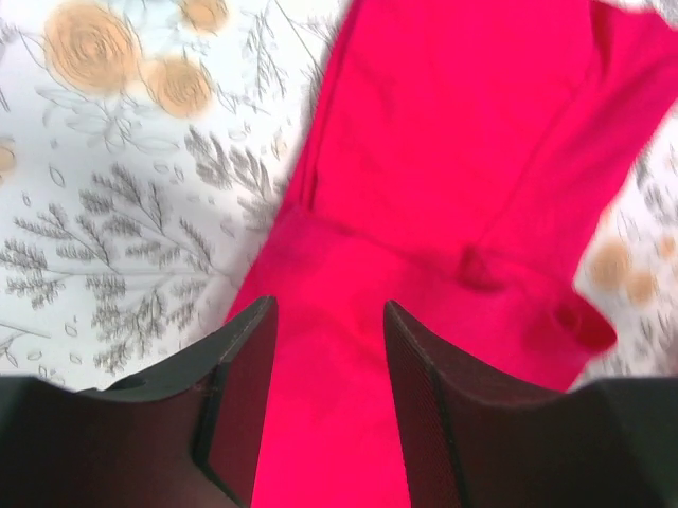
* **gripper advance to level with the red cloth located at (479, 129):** 13.0 cm
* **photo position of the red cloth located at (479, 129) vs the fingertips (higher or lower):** higher
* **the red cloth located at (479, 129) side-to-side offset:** right: 8.7 cm
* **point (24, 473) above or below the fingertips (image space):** below
